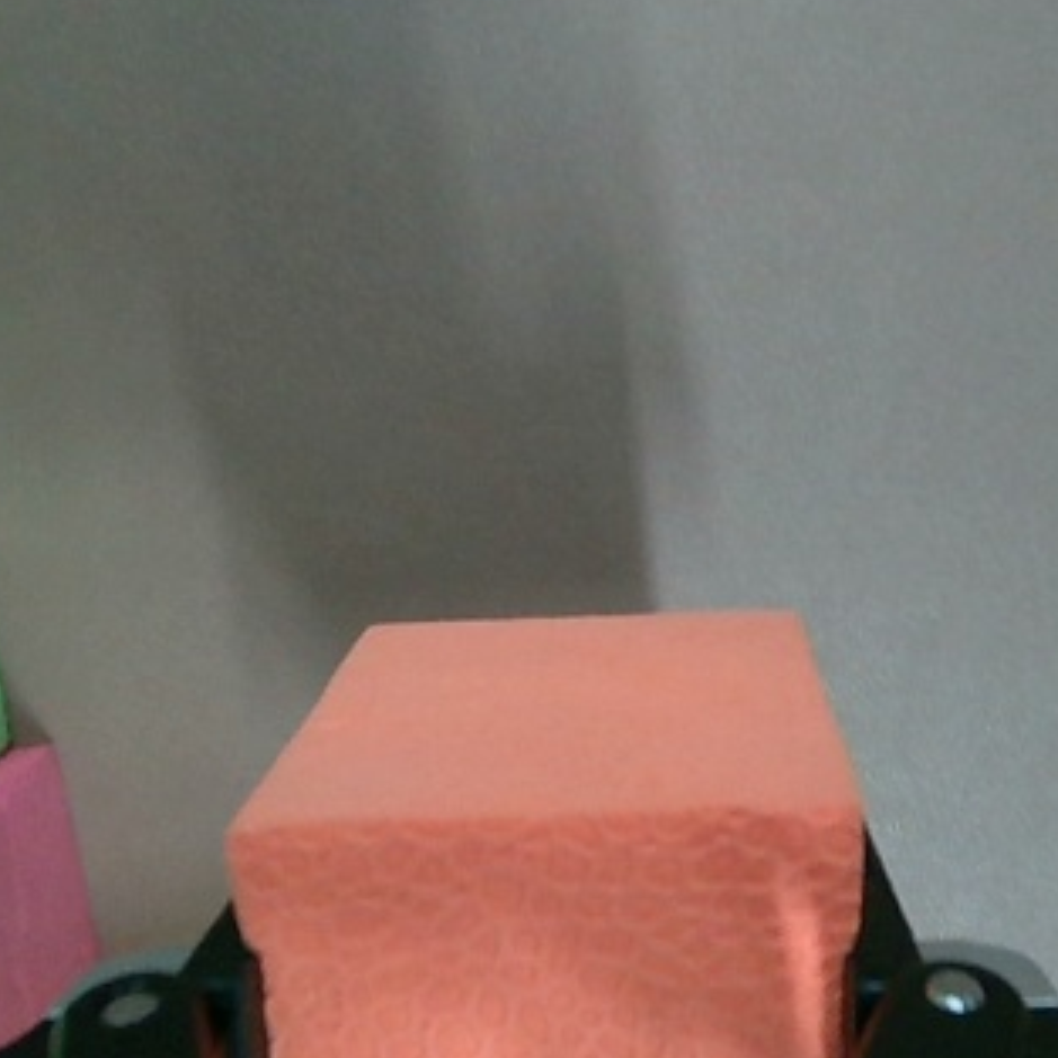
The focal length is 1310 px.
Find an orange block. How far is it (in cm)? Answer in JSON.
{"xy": [545, 860], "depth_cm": 11.7}
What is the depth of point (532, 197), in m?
0.246
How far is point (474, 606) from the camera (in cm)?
25.0
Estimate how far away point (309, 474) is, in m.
0.247
